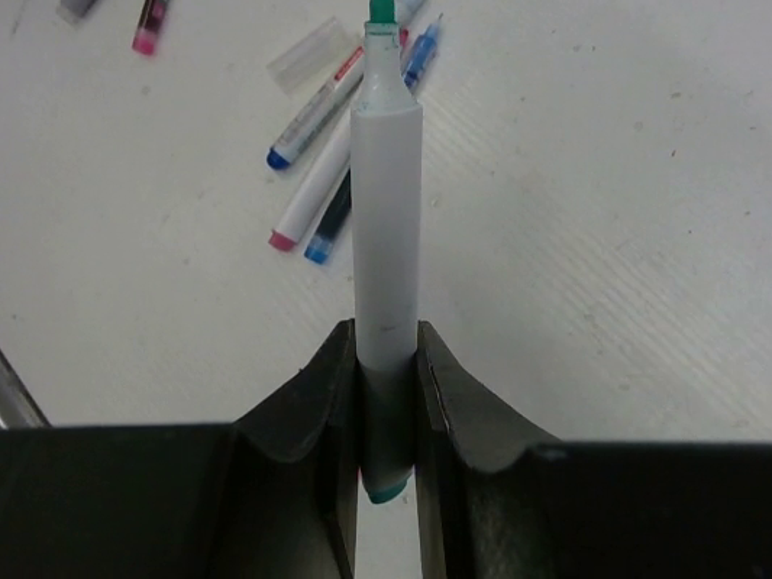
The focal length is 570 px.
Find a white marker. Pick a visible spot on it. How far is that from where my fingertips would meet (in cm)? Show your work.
Where the fingertips would meet: at (385, 309), depth ≈ 14.9 cm
White marker: at (387, 116), depth ≈ 9.1 cm
Forward = object depth - fingertip depth = 9.1 - 14.9 = -5.8 cm
Right of the fingertips ≈ 0.1 cm
Down from the fingertips ≈ -3.8 cm
Distance = √(forward² + right² + down²) = √((-5.8)² + 0.1² + (-3.8)²) = 6.9 cm
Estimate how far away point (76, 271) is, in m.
0.28
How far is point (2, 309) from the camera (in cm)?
29.0
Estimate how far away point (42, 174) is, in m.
0.29
